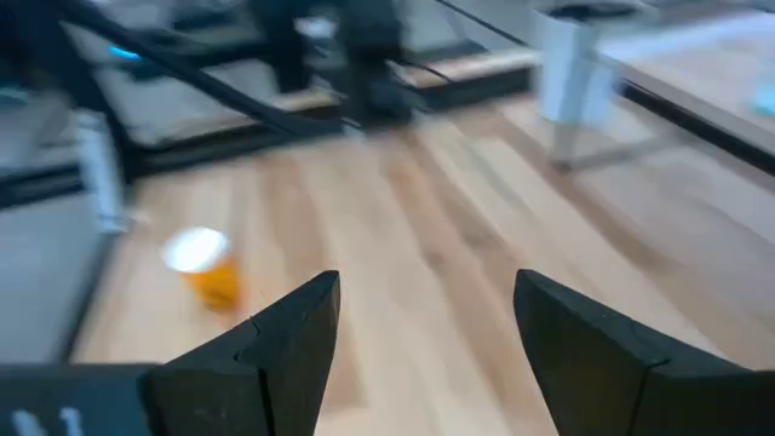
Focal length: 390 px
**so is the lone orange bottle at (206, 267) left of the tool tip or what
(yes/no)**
Yes

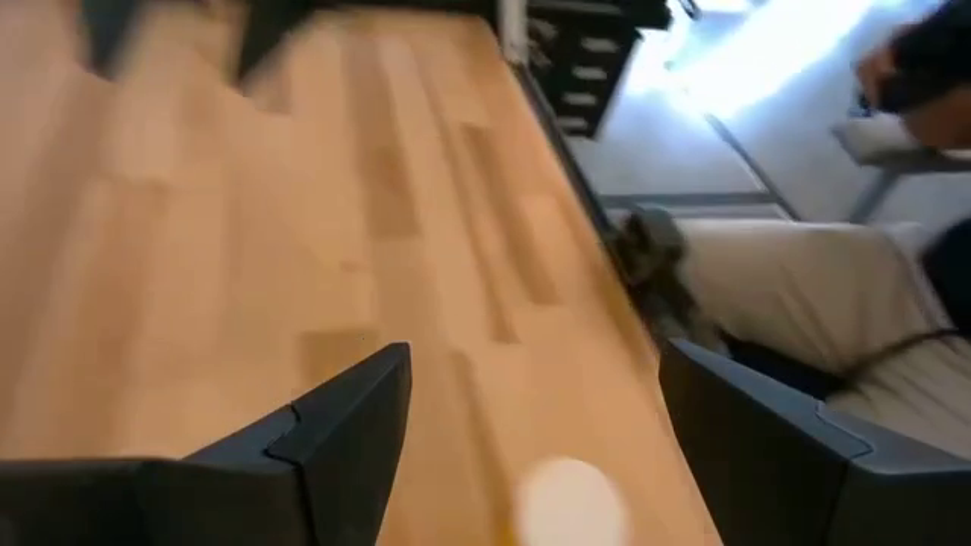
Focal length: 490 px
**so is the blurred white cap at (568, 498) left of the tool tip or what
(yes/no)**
No

